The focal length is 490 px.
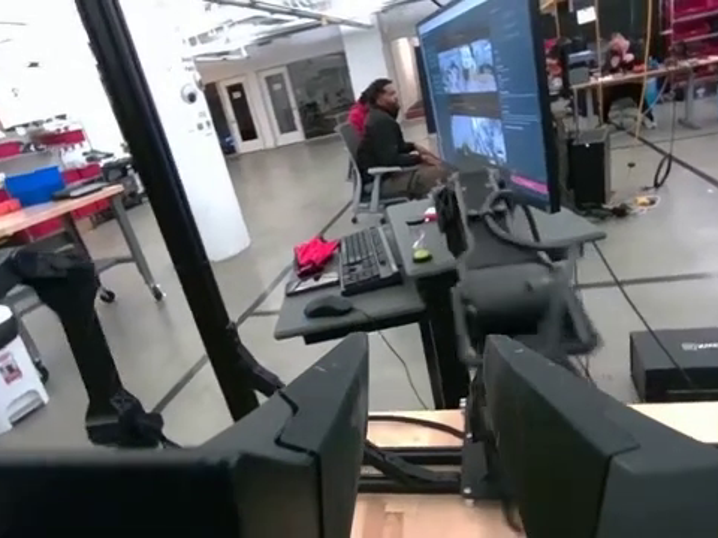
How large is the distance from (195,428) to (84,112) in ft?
14.433

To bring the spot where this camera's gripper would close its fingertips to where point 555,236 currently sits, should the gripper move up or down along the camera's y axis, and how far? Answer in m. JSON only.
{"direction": "up", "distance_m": 0.093}

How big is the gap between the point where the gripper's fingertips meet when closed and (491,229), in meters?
0.321

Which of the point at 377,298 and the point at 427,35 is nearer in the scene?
the point at 377,298

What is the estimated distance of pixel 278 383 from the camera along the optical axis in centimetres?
69.2

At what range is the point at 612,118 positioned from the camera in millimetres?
5415

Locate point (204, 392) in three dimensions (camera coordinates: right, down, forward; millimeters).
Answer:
(-829, 664, 2647)

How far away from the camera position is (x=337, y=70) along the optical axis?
18.005 ft

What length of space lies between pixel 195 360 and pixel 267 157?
3411 millimetres

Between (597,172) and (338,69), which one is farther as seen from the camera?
(338,69)

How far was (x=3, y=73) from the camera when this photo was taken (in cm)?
482.7

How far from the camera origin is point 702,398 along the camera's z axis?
1739 mm

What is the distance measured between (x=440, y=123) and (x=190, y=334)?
8.307 feet

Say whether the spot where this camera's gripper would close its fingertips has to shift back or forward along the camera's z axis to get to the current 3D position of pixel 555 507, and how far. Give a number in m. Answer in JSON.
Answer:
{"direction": "back", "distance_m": 0.038}

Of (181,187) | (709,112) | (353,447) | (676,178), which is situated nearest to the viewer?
(353,447)

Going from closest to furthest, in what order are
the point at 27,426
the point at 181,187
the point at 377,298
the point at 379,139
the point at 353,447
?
the point at 353,447 → the point at 181,187 → the point at 377,298 → the point at 27,426 → the point at 379,139

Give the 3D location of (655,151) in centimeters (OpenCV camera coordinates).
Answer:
(312.7, -123.7, 495.0)

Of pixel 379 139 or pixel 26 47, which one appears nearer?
pixel 379 139

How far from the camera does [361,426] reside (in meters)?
0.093

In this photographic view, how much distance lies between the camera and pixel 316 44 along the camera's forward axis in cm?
538.6

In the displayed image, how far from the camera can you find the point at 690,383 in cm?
173.2

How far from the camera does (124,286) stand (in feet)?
14.884

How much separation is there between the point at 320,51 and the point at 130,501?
5.916m

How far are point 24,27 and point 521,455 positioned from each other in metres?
6.261

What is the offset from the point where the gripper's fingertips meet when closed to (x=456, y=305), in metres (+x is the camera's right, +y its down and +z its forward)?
(0.053, 0.007, 0.229)

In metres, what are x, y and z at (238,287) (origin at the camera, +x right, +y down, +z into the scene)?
(-0.959, 0.150, 3.945)

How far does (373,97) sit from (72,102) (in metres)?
3.594
